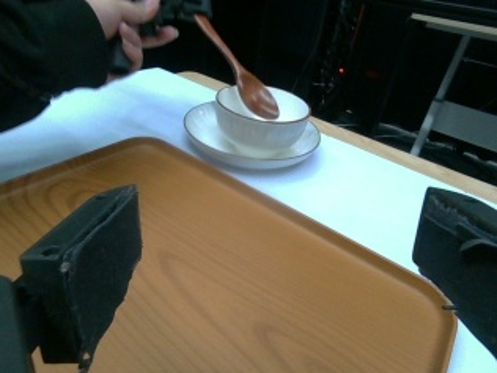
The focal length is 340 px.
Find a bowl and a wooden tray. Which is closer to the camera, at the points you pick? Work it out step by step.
Bowl: pixel (261, 137), depth ~ 38.3 cm
Wooden tray: pixel (263, 299), depth ~ 25.8 cm
Compare the depths: 25.8 < 38.3
Answer: wooden tray
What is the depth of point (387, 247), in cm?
32.9
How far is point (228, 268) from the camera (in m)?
0.28
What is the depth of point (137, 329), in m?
0.23
